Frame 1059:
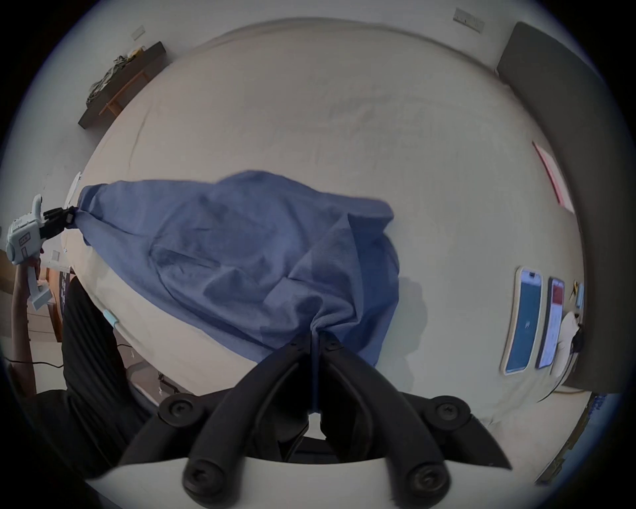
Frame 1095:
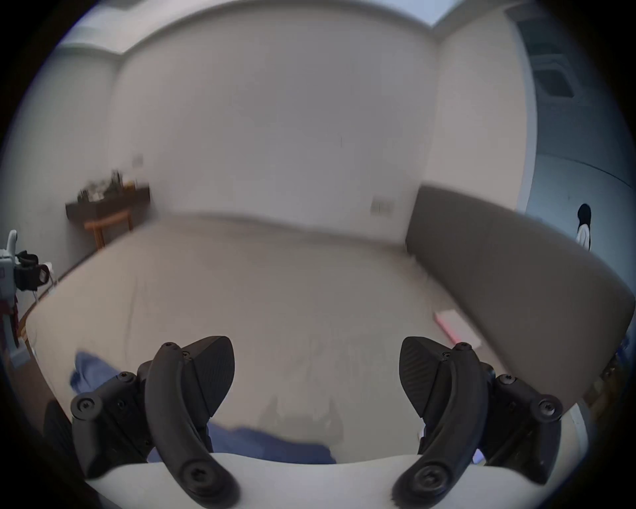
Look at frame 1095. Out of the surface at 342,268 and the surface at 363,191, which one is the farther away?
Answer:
surface at 363,191
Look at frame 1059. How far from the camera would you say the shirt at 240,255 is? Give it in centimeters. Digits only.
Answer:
19.2
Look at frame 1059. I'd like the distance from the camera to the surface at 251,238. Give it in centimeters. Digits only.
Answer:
19.5
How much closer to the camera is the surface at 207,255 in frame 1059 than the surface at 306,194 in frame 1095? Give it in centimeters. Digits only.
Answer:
109.2
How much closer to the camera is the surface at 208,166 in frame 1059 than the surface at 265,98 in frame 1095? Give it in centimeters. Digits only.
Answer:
74.1
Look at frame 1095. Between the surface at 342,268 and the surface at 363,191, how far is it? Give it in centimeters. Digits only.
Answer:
66.3
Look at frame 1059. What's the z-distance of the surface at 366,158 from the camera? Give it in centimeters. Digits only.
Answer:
21.2
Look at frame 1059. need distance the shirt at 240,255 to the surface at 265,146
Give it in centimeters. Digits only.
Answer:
15.4
